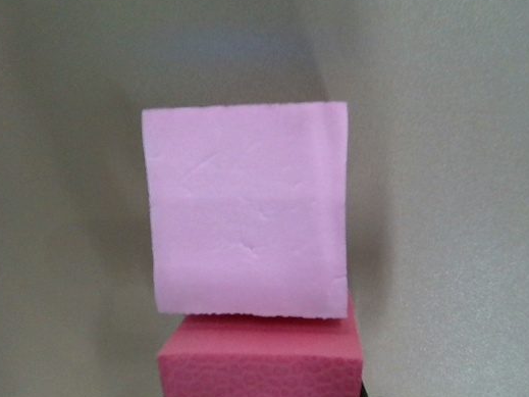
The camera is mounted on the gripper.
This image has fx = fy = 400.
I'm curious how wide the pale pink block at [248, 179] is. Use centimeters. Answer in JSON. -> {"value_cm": 6}
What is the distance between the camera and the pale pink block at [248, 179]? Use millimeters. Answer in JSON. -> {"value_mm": 117}
